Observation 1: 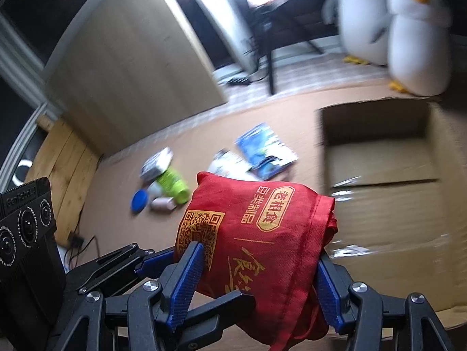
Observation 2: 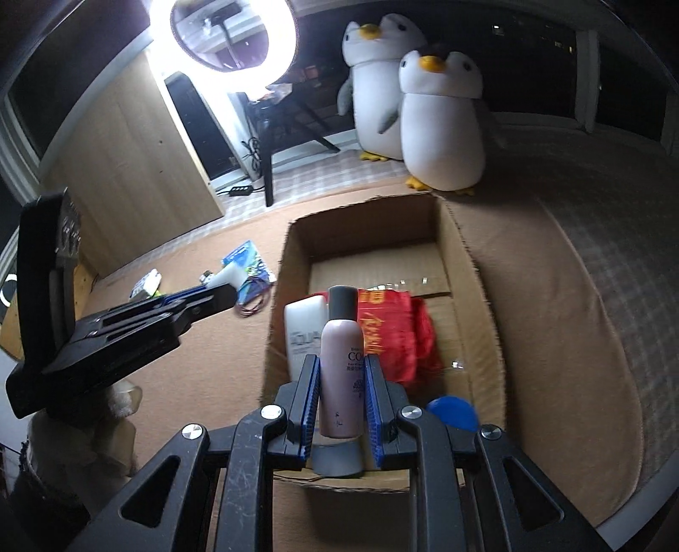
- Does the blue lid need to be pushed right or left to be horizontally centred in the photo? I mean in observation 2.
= left
